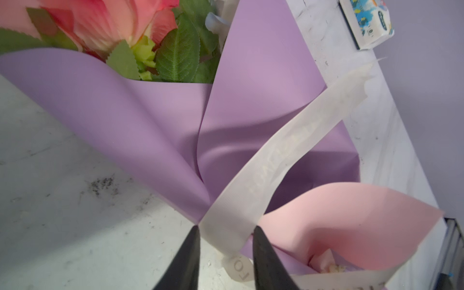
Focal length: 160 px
If the cream gold-lettered ribbon at (327,107) is struck on the side facing away from the bouquet at (237,143), which way does it get knocked from the camera's view, left or right?
A. left B. right
Answer:
A. left
Suppose the bouquet at (237,143) is dragged straight away from the cream gold-lettered ribbon at (327,107). Which way does it move in the camera's view, left or right?
A. left B. right
Answer:
A. left
